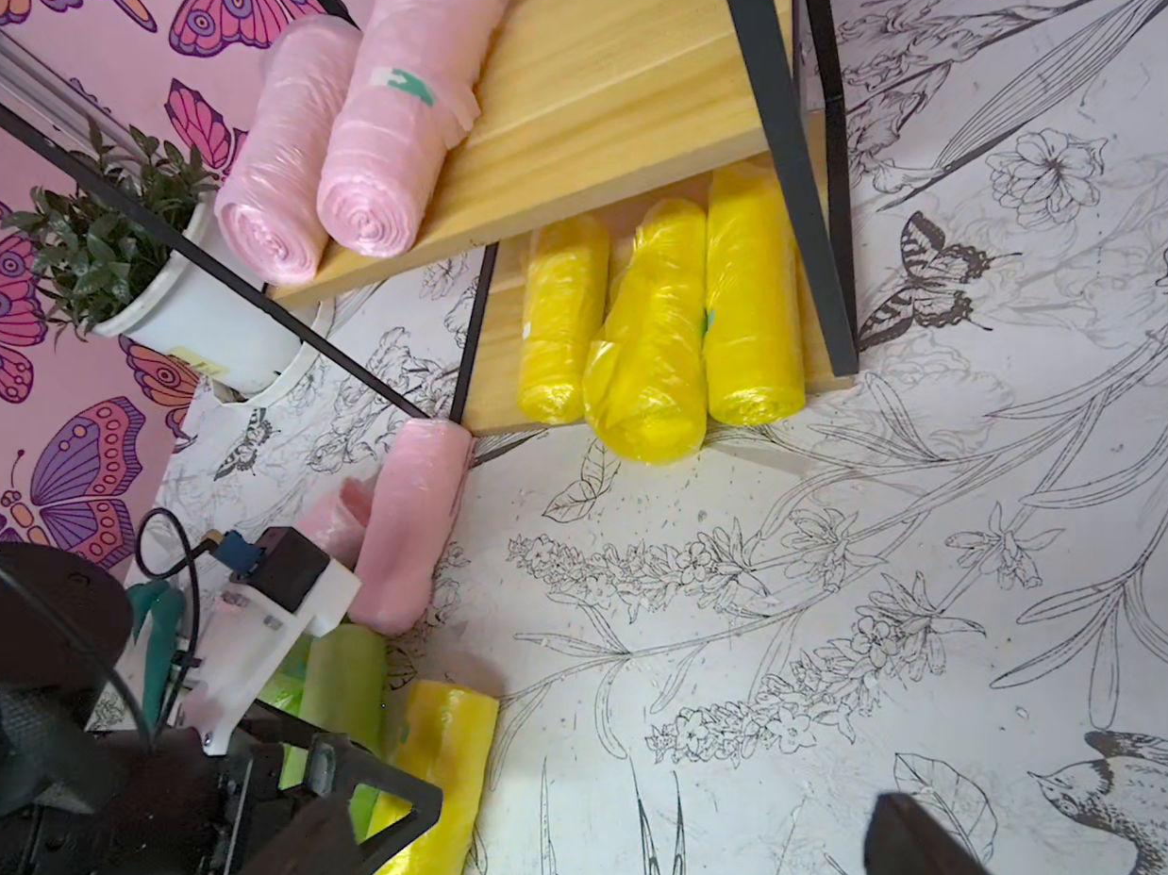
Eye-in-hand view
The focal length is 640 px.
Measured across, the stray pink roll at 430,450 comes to 55 millimeters.
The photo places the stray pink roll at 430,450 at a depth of 446 millimeters.
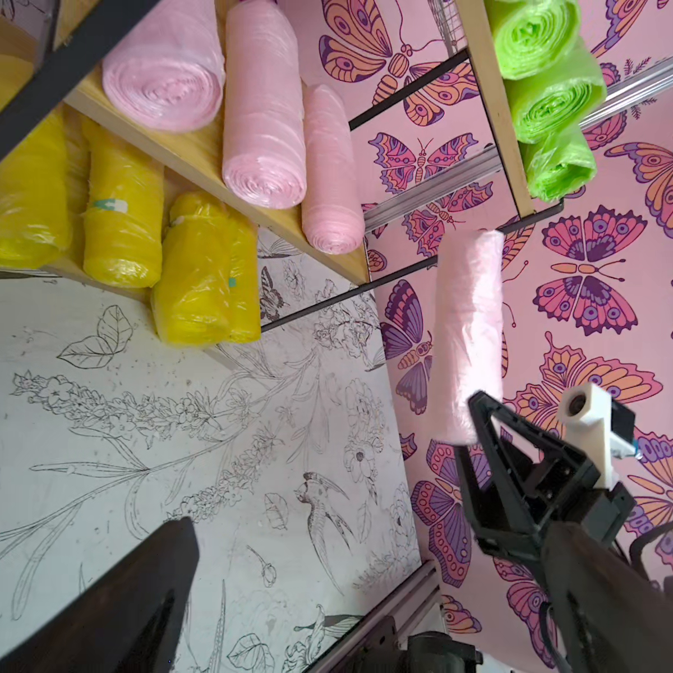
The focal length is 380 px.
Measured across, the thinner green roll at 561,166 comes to 49 millimeters.
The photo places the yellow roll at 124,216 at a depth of 310 millimeters.
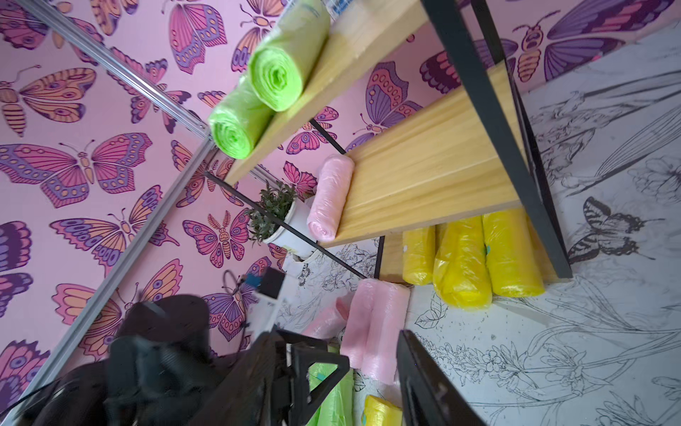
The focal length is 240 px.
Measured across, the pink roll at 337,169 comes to 48 millimeters.
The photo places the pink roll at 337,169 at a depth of 394 millimeters.
